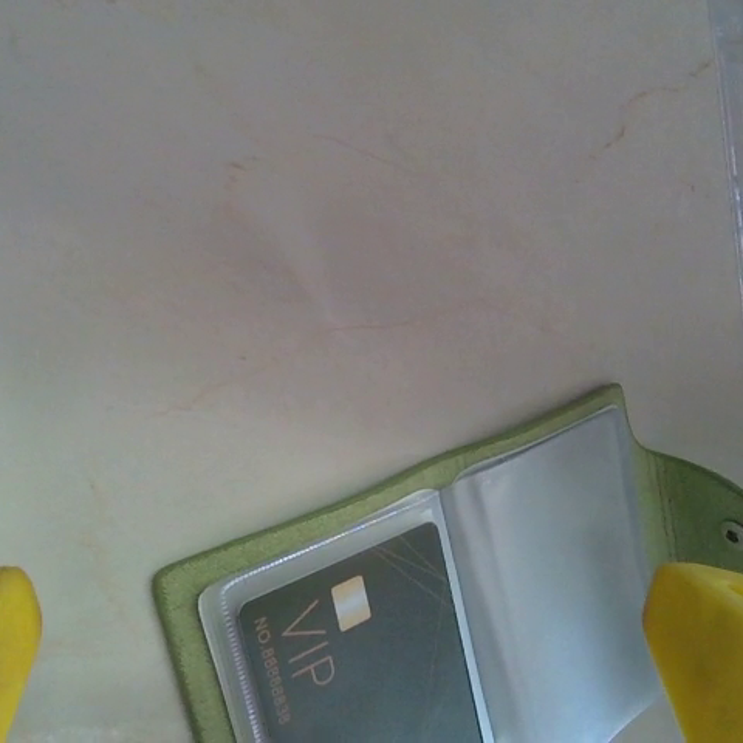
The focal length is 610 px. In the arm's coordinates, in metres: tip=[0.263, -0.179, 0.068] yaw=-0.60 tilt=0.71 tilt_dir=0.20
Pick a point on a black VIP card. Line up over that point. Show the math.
Black VIP card: at (352, 647)
Where the gripper would land: (220, 533)
Error right in the image ≈ 0.032 m
Error up in the image ≈ -0.031 m
Image right, in the arm's axes = (cos(yaw), sin(yaw)) = (cos(-0.60), sin(-0.60)) = (0.825, -0.565)
Image up, in the arm's axes = (-sin(yaw), cos(yaw)) = (0.565, 0.825)
Move = error right · image right + error up · image up = 0.032 · (0.825, -0.565) + (-0.031) · (0.565, 0.825) = (0.009, -0.044) m
Target = tip + move = (0.263, -0.179) + (0.009, -0.044) = (0.272, -0.223) m
Length of the move = √(0.009² + (-0.044)²) = 0.045 m
Lined up before the move (within 0.02 m)? 0.045 ≥ 0.02, so no
